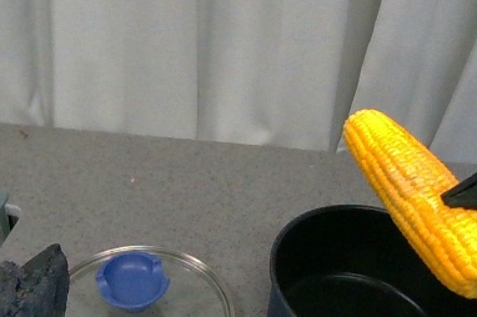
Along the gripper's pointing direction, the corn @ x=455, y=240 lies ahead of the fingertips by 5.6 in.
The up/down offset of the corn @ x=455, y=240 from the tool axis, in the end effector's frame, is 4.1 in down.
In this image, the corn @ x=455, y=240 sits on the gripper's right.
